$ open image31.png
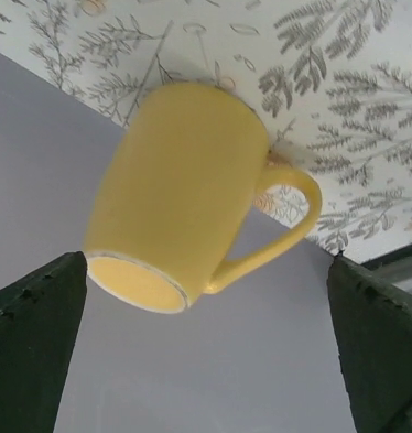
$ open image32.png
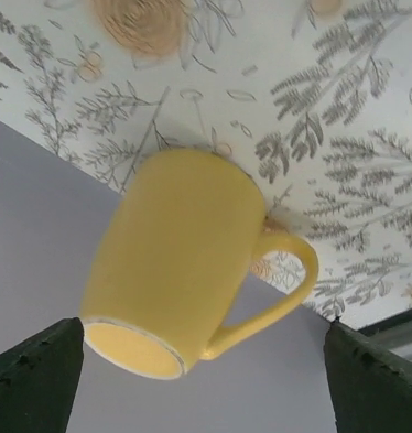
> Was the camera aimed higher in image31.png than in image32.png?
No.
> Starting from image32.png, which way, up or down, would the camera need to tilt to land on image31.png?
Down.
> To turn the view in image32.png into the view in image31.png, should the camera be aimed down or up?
Down.
